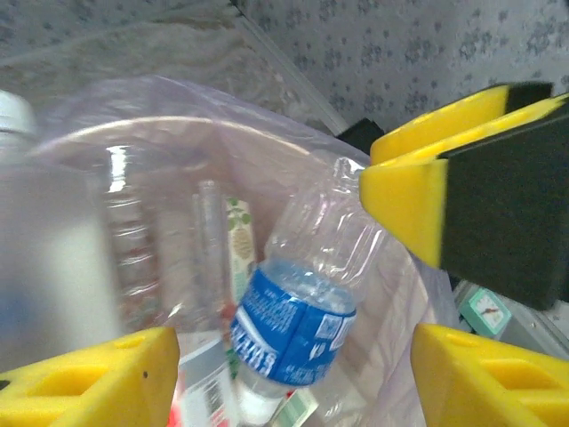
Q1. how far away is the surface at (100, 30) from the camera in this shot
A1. The surface at (100, 30) sits about 22.0 inches away.

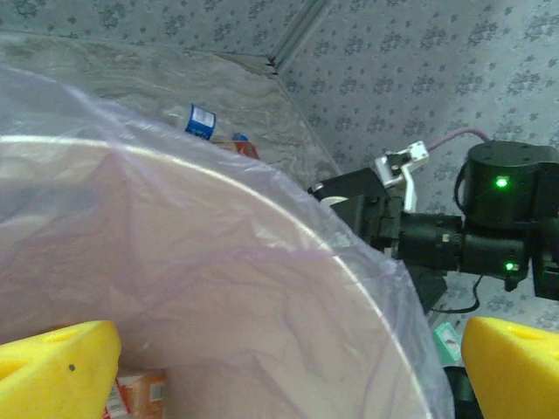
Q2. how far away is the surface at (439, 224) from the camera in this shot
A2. The surface at (439, 224) sits about 12.8 inches away.

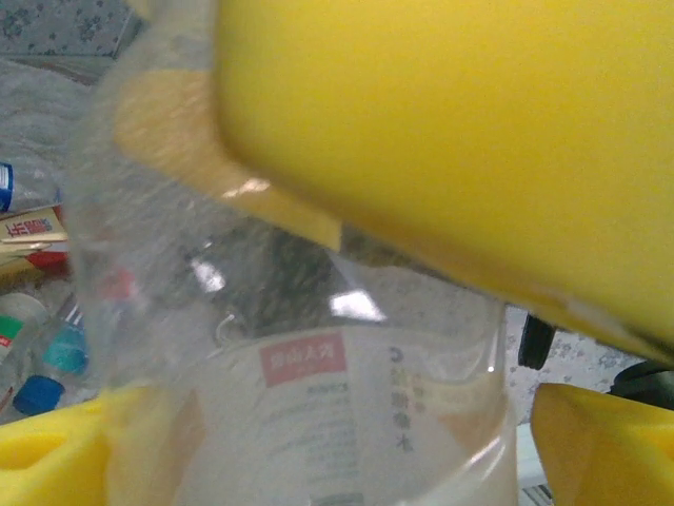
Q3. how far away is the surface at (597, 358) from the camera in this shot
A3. The surface at (597, 358) sits about 26.8 inches away.

